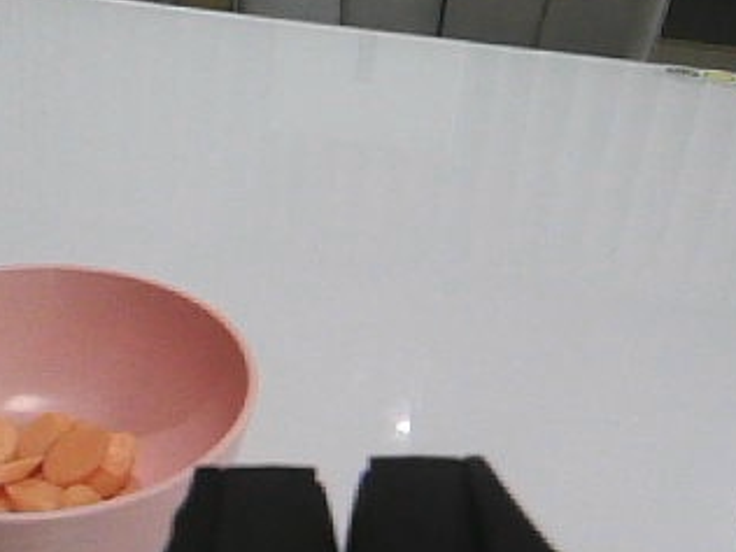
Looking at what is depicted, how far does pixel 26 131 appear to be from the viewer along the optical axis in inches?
25.83

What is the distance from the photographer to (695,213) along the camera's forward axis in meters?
0.665

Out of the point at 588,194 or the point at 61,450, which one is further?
the point at 588,194

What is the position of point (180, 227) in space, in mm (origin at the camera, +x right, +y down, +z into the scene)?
(-94, -25, 572)

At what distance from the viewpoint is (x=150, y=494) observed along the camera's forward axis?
1.022ft

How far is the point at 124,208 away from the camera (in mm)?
583

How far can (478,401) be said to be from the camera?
1.535 ft

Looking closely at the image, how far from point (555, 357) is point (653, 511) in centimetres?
9.9

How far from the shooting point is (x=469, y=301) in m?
0.541

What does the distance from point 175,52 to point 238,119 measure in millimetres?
136

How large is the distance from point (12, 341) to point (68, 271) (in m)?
0.031

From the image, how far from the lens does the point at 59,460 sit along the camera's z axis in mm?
357

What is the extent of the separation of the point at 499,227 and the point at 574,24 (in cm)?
71.6

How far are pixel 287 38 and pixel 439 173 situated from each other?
256 millimetres

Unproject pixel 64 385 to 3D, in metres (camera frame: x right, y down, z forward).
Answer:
(-0.108, 0.039, 0.406)

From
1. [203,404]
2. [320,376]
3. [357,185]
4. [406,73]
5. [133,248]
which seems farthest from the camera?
[406,73]

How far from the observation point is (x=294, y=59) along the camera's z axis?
0.829m

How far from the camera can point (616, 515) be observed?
1.368 ft

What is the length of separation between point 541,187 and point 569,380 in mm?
206

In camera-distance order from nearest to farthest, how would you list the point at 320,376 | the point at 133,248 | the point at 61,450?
the point at 61,450 → the point at 320,376 → the point at 133,248

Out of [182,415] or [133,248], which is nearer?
[182,415]

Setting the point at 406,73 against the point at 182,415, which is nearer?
the point at 182,415

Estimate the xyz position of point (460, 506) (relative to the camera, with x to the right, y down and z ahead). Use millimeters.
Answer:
(8, 20, 102)
